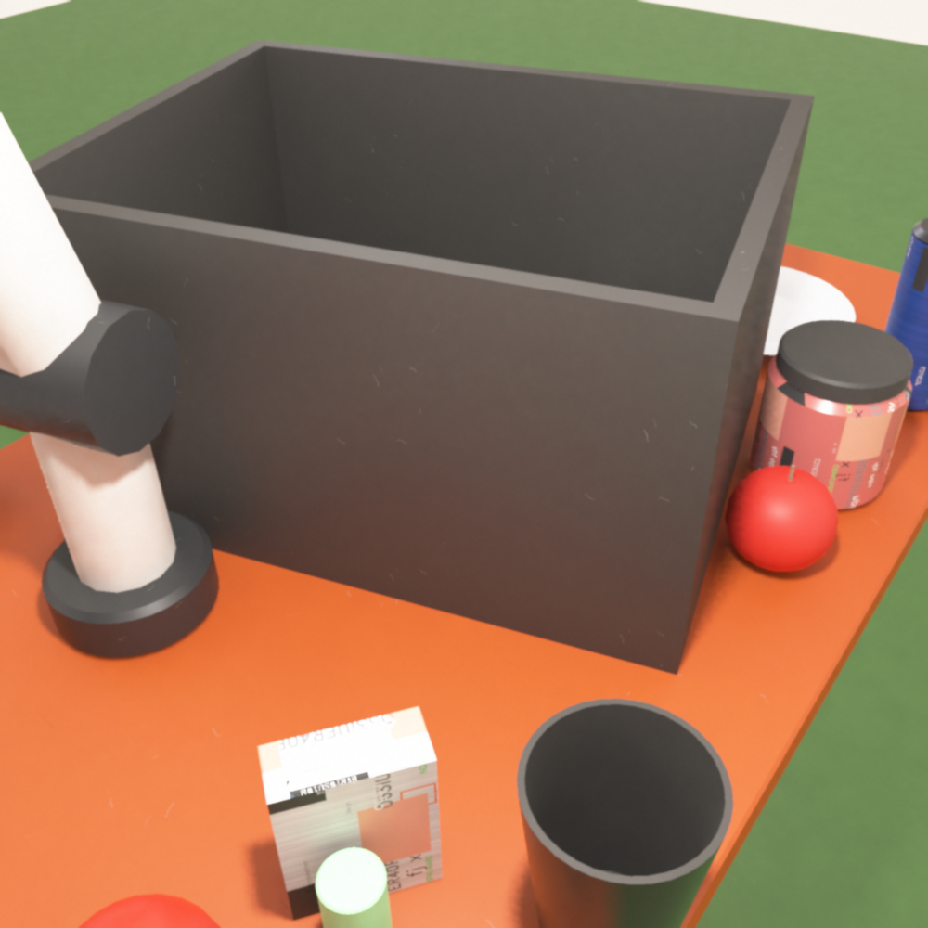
Question: Need the closer of the jar at (x=834, y=406) and the cup at (x=620, y=815) to the camera.
Answer: The cup is nearer.

Question: What's the as-the-crow-flies distance from the spot at pixel (x=591, y=720) to the spot at pixel (x=887, y=143)?
Answer: Roughly 3555 mm in a straight line.

Question: What depth does the camera see the box at (x=354, y=802) at?
Answer: Its depth is about 407 mm.

Question: So how far away from us is the spot at pixel (x=674, y=818) in this picture?
Answer: Close to 418 mm.

Question: I need to know if the spot at pixel (x=683, y=118) is closer than 320 mm to the camera. Write 1 for yes and 0 for no.
Answer: 0

